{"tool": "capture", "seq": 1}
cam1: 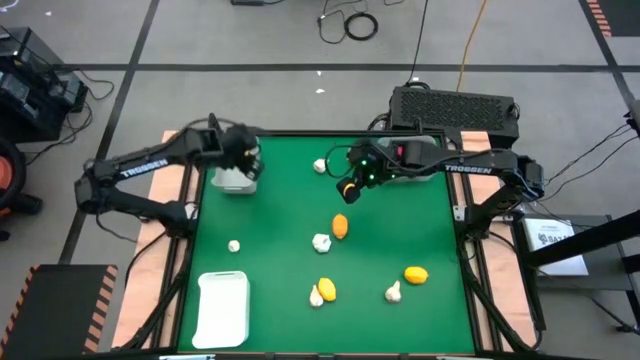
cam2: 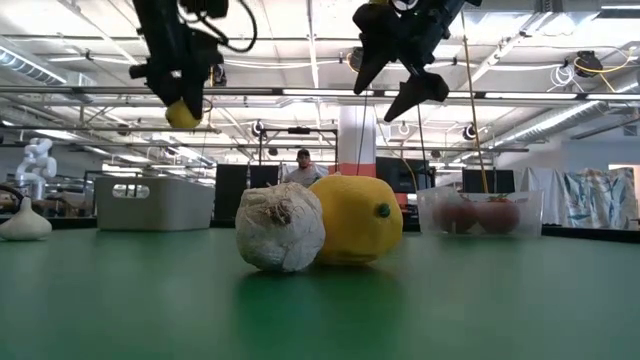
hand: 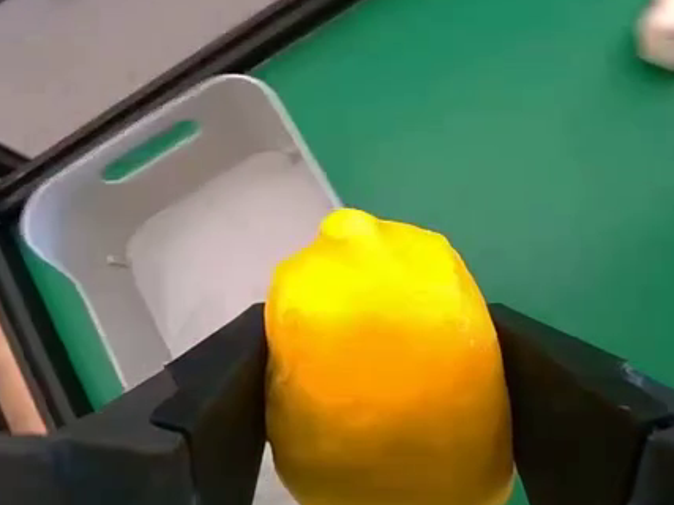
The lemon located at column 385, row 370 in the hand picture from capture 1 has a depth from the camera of 8.3 cm.
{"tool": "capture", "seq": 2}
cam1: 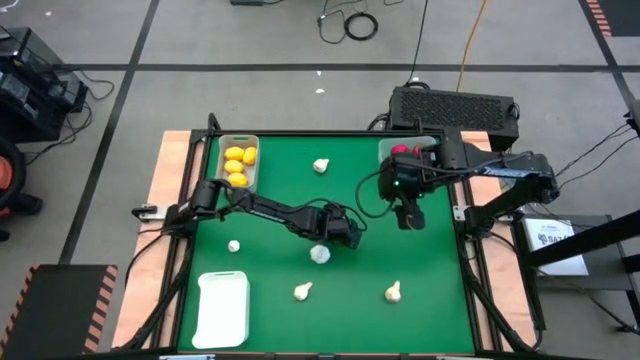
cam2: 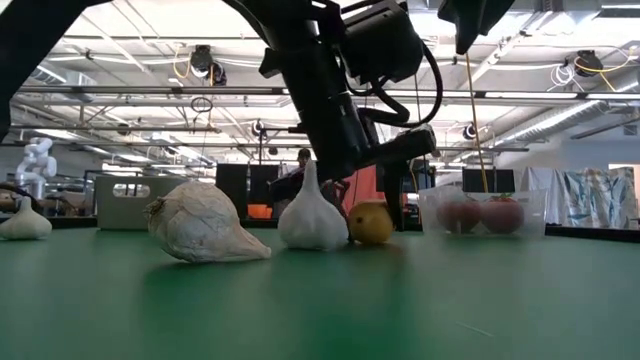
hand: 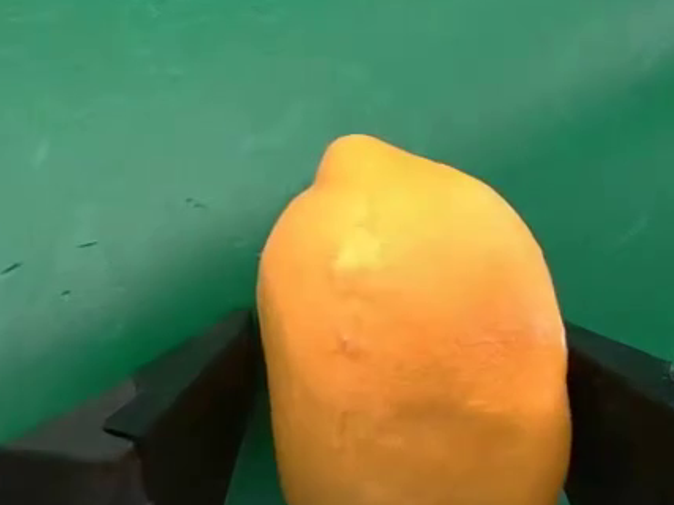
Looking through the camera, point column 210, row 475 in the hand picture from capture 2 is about 8.1 cm away.
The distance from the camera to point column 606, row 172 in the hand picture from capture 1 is 29.0 cm.
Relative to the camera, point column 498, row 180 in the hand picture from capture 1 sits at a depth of 29.8 cm.
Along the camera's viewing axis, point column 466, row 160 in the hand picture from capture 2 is 12.3 cm out.
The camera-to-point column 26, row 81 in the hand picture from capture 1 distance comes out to 128.5 cm.
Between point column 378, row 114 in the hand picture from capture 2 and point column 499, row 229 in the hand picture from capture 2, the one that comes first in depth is point column 499, row 229 in the hand picture from capture 2.
